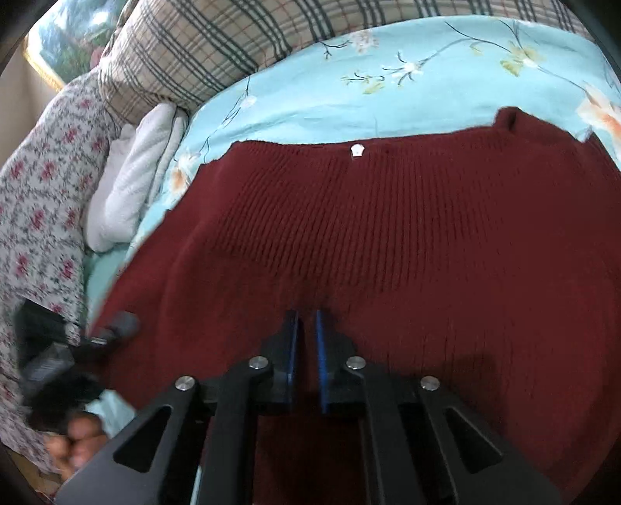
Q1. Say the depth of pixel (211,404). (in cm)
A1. It's about 6.2 centimetres away.

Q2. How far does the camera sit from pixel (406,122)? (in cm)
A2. Close to 16.6 centimetres.

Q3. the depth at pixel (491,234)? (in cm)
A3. That's 10.5 centimetres.

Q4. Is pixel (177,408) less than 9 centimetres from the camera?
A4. Yes

